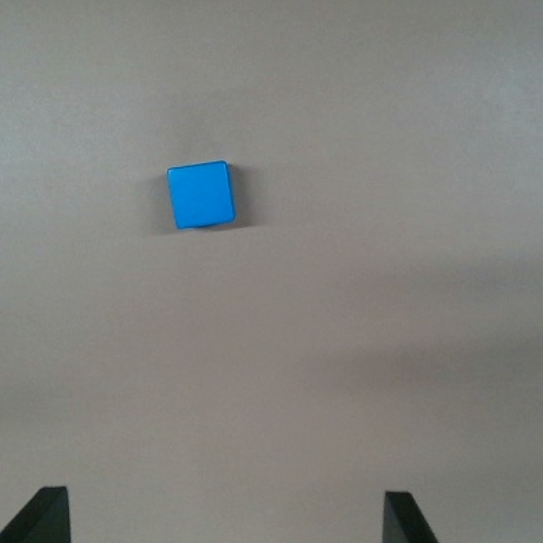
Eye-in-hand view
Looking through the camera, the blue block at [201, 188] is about 43.4 centimeters away.
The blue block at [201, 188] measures 4.8 centimeters across.
